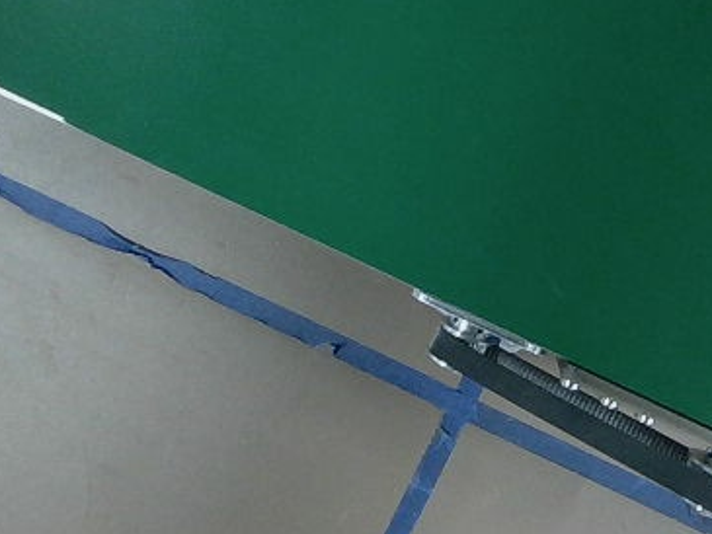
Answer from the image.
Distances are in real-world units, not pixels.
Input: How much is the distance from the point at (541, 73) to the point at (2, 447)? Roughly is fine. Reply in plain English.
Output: 0.28 metres
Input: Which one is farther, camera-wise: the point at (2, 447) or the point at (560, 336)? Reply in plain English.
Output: the point at (2, 447)
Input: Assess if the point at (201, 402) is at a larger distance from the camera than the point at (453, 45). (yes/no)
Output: yes
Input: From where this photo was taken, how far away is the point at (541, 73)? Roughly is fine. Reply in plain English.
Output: It's roughly 0.27 metres from the lens.
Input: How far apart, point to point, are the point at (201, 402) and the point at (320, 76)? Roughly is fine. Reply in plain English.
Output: Around 0.16 metres, point to point.
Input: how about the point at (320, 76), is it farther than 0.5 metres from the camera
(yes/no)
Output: no
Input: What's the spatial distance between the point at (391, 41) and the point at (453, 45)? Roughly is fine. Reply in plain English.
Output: Straight line: 0.02 metres.
